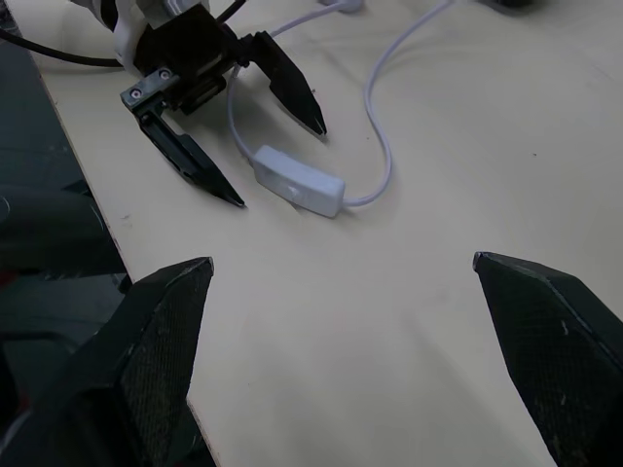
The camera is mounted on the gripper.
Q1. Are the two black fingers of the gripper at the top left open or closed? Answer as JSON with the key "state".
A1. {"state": "open"}

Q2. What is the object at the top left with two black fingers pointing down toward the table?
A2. A robot gripper

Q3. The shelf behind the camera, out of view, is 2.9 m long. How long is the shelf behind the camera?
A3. 2.9 m

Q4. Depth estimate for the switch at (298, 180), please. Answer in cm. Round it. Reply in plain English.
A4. From the viewpoint of this photo, the switch at (298, 180) is 22 centimetres away.

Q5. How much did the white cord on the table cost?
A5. The photo doesn't show what the cord cost, so I can't tell.

